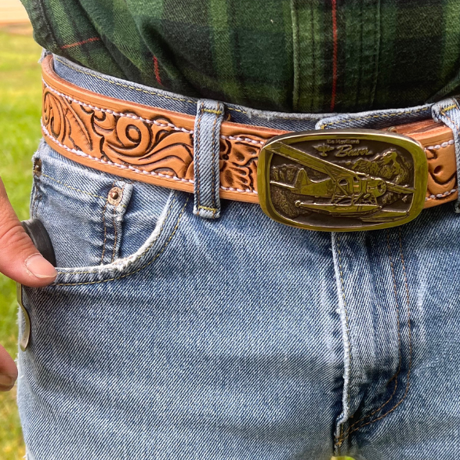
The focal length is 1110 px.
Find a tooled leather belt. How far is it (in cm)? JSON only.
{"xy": [338, 157], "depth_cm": 61.3}
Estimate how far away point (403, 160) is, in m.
0.613
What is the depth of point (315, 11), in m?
0.603
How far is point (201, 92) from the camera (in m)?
0.640
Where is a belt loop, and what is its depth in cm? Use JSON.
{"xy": [207, 158], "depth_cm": 62.0}
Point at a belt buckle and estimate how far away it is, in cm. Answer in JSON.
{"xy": [342, 179], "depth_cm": 61.0}
